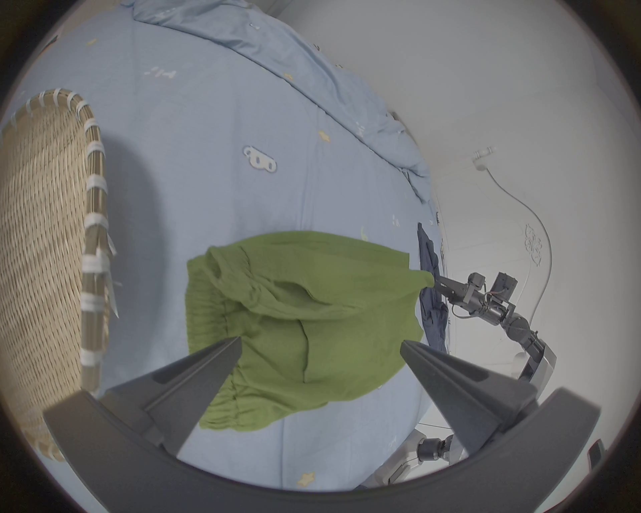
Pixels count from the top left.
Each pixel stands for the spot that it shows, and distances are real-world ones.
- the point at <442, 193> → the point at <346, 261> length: 120 cm
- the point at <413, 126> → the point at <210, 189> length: 182 cm
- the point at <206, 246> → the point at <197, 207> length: 4 cm
